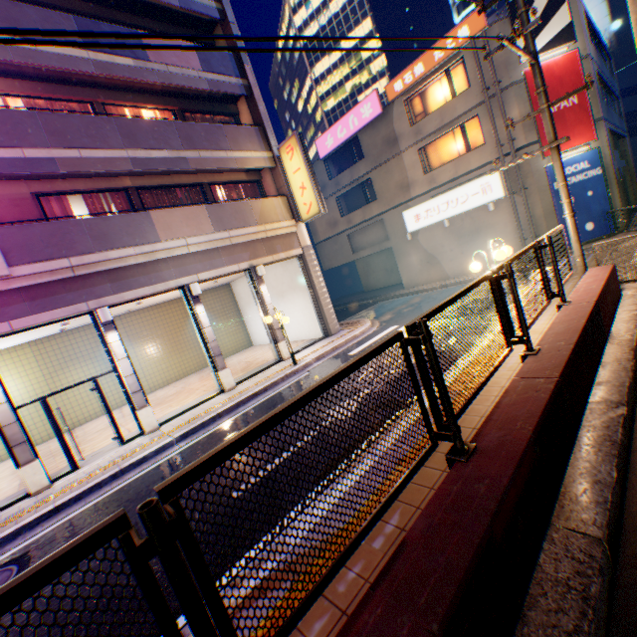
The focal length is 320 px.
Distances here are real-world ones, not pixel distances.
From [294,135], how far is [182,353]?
12.8 metres

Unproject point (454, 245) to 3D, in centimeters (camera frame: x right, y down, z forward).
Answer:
(859, -463, 2014)

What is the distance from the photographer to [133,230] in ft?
34.0

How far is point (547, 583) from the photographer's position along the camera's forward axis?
2396mm

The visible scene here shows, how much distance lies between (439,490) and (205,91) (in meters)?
15.6

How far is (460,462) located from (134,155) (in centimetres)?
1273

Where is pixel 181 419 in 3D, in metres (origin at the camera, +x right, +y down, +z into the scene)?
(-4.52, 3.34, 10.52)

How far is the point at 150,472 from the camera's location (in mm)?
7832

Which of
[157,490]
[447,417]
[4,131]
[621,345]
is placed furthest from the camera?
[4,131]

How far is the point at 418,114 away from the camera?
1964cm

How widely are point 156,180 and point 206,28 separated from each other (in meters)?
8.03

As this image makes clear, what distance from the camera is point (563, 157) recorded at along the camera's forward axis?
52.7 ft

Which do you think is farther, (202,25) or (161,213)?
(202,25)

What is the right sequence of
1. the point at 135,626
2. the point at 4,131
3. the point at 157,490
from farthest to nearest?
the point at 4,131 → the point at 135,626 → the point at 157,490

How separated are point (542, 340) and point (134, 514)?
7849mm

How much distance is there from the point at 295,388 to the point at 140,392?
4.91 metres

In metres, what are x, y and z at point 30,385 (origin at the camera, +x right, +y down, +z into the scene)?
(-12.64, 2.95, 13.97)

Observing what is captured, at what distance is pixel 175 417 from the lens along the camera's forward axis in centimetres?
1089

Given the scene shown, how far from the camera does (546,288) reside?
5.96 m

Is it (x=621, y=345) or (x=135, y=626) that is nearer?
(x=135, y=626)

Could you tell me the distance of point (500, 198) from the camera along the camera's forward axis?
17.4m

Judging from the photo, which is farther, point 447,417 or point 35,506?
point 35,506

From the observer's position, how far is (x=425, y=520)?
2367 mm
